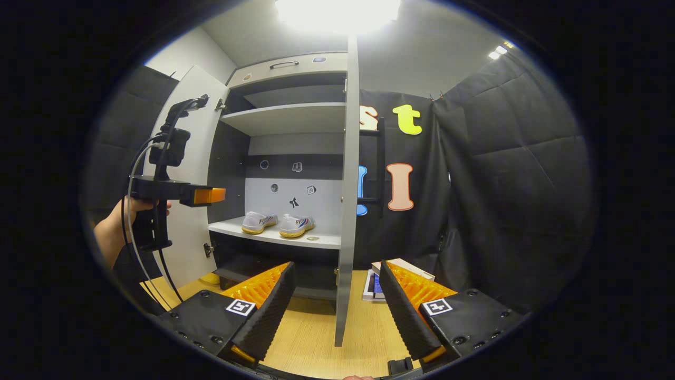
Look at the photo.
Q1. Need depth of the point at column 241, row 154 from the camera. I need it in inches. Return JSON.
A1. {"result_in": 25.7}

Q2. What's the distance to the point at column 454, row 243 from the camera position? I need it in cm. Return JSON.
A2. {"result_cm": 82.2}

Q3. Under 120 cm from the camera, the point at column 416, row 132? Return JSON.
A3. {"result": true}

